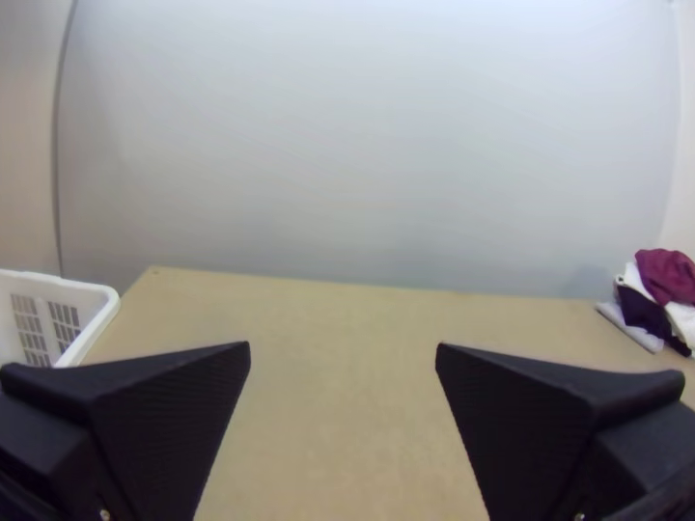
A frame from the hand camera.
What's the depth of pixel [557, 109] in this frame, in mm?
Roughly 630 mm.
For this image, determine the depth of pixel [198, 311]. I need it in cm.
About 44.4 cm from the camera.
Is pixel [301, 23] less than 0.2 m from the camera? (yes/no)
No.
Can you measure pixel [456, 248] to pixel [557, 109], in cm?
The distance is about 44.2 cm.
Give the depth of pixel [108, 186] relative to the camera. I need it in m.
It's roughly 0.599 m from the lens.
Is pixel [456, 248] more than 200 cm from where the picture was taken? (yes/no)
No.
